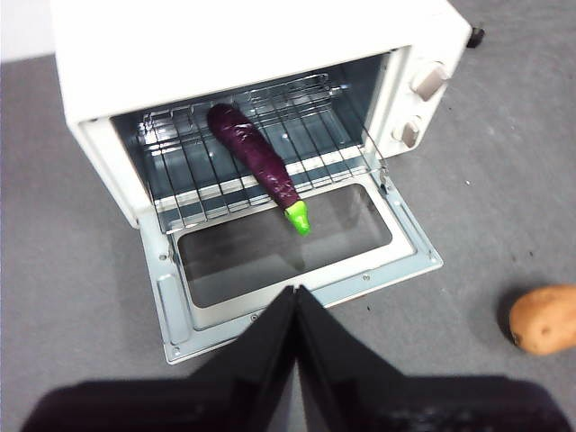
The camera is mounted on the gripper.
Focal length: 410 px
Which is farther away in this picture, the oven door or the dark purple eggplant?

The oven door.

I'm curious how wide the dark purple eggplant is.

3 centimeters.

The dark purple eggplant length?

15 centimeters.

